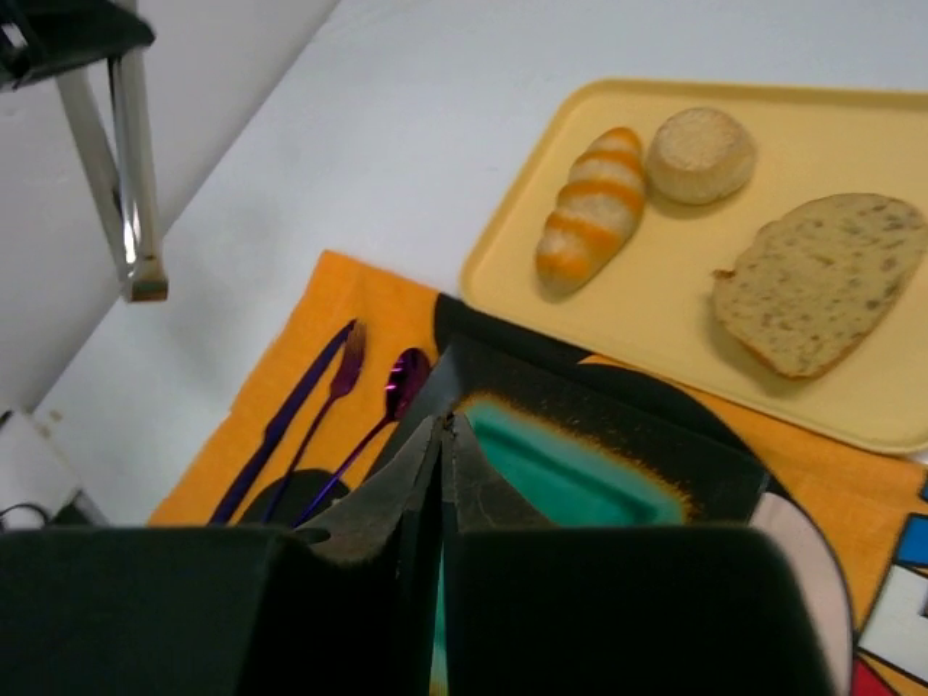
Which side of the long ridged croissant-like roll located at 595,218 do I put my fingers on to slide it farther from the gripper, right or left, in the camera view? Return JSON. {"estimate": "left"}
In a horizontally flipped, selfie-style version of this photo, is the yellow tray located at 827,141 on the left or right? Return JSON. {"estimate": "left"}
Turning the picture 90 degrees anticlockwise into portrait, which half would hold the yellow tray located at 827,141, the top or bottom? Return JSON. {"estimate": "top"}
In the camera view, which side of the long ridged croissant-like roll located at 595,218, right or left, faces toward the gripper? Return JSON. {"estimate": "left"}
